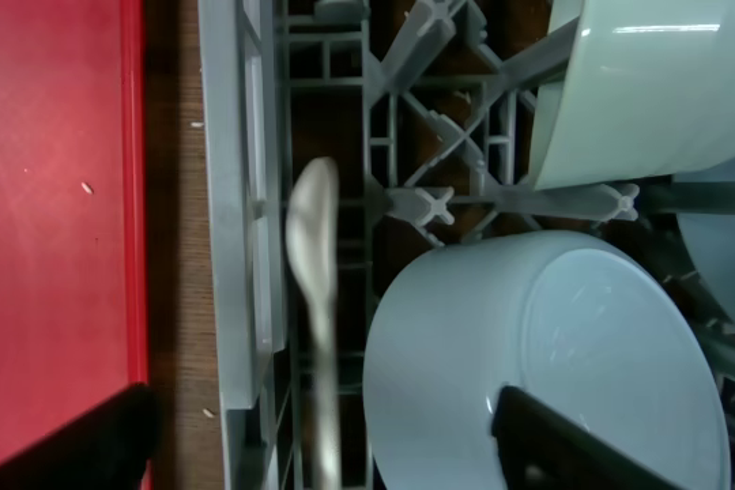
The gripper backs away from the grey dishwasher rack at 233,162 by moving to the right.
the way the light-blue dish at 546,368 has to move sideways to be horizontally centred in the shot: left.
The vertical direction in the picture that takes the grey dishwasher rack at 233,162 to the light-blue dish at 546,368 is down.
